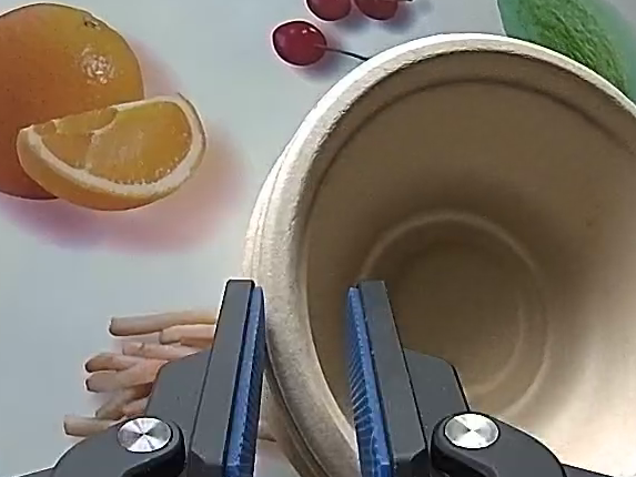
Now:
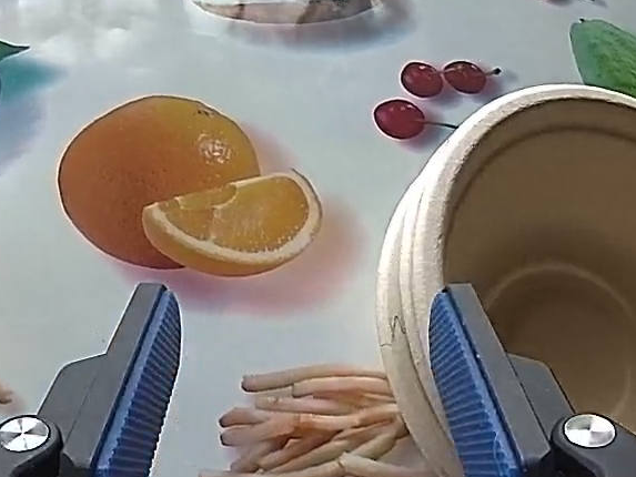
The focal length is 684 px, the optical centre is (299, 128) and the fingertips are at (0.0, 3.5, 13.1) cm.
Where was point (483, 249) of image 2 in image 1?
[376, 194]
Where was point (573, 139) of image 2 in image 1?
[481, 90]
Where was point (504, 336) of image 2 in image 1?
[399, 315]
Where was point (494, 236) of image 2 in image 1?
[389, 182]
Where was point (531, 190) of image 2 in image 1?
[433, 137]
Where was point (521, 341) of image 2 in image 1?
[409, 292]
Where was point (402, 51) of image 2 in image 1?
out of view
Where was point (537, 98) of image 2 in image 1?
[447, 47]
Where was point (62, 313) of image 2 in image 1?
out of view
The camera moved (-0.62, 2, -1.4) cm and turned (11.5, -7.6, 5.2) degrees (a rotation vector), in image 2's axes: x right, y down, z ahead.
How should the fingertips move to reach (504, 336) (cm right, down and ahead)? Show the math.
Same point in image 1: (399, 315)
Lens distortion: too large to triangulate
Depth ~ 18.4 cm
Right of the camera ~ 5.9 cm
Down from the camera ~ 6.0 cm
Offset = (right, down, depth) - fingertips = (5.9, 6.0, 18.4) - (0.0, 3.5, 13.1) = (5.9, 2.5, 5.3) cm
Would closing now pinch that exact spot? no
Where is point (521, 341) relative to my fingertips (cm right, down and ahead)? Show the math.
Same point in image 1: (409, 292)
Lens distortion: too large to triangulate
Depth ~ 18.4 cm
Right of the camera ~ 6.4 cm
Down from the camera ~ 6.2 cm
Offset = (right, down, depth) - fingertips = (6.4, 6.2, 18.4) - (0.0, 3.5, 13.1) = (6.4, 2.7, 5.3) cm
Would closing now pinch that exact spot? no
